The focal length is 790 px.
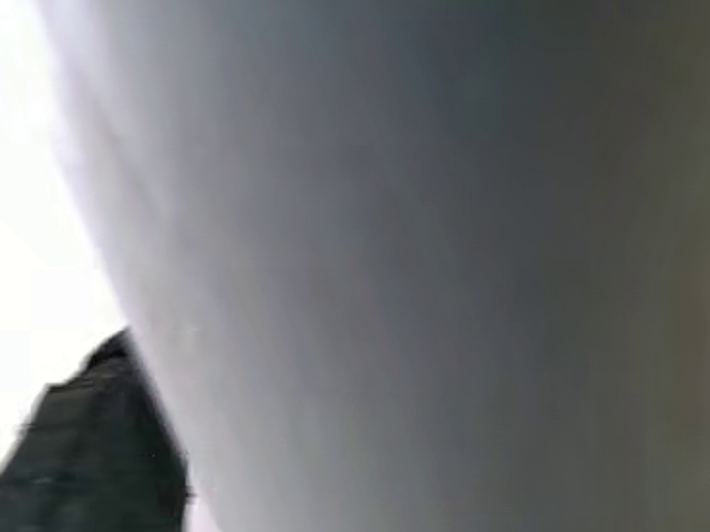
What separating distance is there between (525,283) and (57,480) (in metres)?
0.043

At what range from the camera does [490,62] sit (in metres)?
0.037

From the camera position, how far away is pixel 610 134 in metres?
0.039

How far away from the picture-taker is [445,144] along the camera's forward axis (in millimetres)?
39

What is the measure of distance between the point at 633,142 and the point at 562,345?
0.012m

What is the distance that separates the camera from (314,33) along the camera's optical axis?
0.038 m

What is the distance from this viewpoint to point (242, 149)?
4.0 cm

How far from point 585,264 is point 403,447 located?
0.053ft

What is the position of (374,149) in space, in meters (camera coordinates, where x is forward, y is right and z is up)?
(0.040, 0.001, 0.006)

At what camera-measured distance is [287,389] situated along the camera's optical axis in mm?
49

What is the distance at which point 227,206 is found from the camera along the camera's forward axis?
0.042 metres

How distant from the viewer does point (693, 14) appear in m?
0.037

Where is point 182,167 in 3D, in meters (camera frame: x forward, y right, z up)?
(0.042, -0.009, 0.005)

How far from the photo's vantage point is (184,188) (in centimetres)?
4.2

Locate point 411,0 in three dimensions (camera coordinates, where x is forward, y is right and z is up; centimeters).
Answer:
(3.6, 0.3, 1.3)

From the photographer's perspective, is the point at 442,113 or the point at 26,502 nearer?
the point at 442,113

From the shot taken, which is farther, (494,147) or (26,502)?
(26,502)
